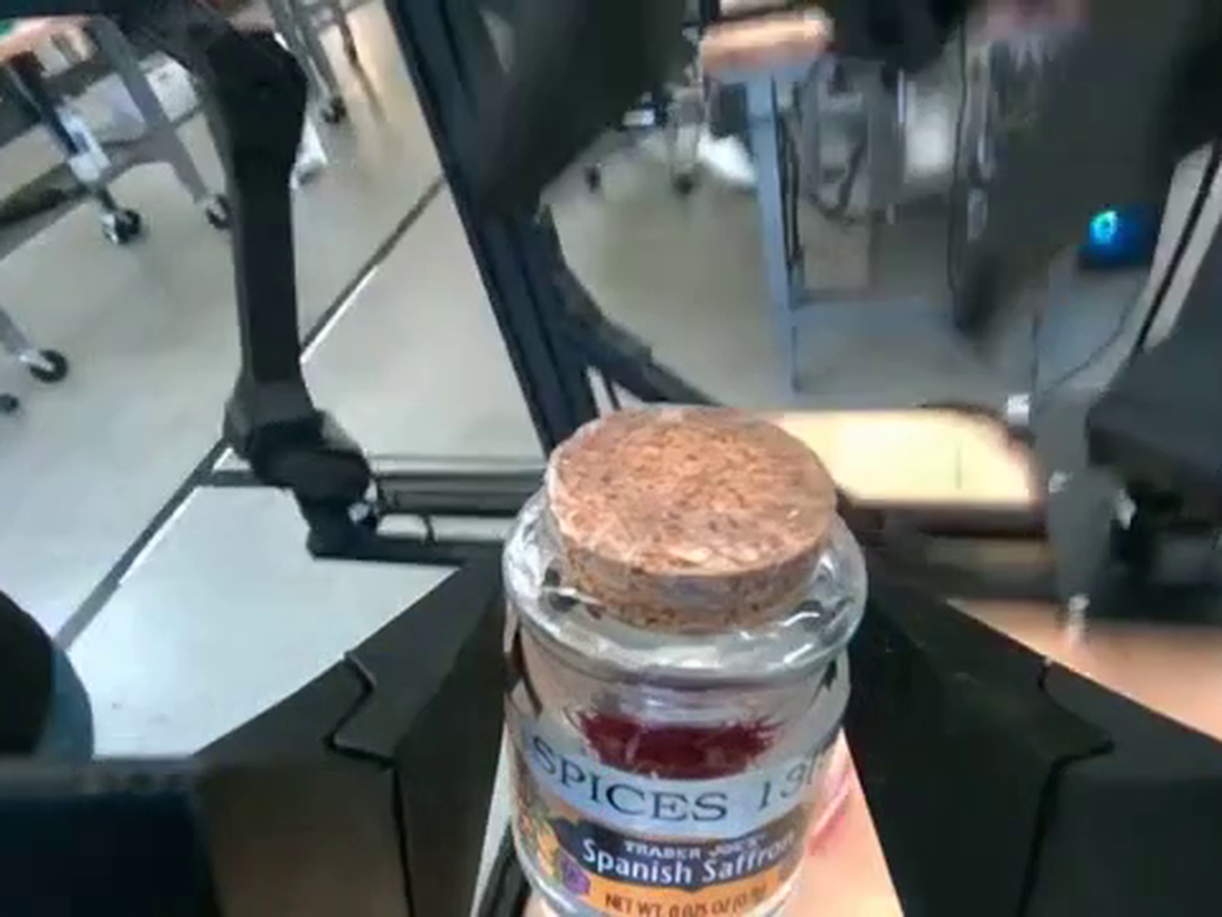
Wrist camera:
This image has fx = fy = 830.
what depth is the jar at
~7.5 centimetres
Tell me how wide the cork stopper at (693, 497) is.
~2.7 centimetres
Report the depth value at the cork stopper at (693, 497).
~8.2 centimetres
